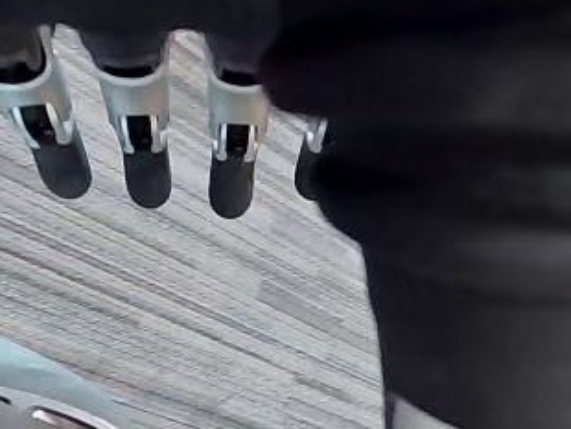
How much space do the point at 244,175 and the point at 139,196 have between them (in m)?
0.042

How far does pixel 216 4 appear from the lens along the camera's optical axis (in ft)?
0.241

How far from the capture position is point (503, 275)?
53 millimetres

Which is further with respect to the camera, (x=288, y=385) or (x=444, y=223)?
(x=288, y=385)

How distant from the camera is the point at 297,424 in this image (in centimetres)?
73.6

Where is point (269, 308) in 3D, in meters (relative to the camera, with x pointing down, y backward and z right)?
(0.130, -0.757, -0.022)

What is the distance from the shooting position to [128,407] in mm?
599

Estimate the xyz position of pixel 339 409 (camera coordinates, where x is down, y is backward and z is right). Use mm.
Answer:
(282, -784, 78)

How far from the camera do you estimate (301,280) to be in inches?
31.39

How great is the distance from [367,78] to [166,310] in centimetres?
64.3

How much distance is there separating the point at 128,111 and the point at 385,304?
0.124 m

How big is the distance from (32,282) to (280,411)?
0.363m

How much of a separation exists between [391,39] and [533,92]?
12mm

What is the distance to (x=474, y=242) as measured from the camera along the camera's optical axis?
2.10 inches

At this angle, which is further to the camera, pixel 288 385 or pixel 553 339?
pixel 288 385

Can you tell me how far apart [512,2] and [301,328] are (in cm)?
75.2

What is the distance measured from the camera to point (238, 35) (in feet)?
0.255

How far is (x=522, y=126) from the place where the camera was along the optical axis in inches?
1.97

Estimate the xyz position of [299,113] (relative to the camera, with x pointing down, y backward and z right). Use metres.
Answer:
(-0.011, -0.063, 0.001)

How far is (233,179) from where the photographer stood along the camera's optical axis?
19.2cm
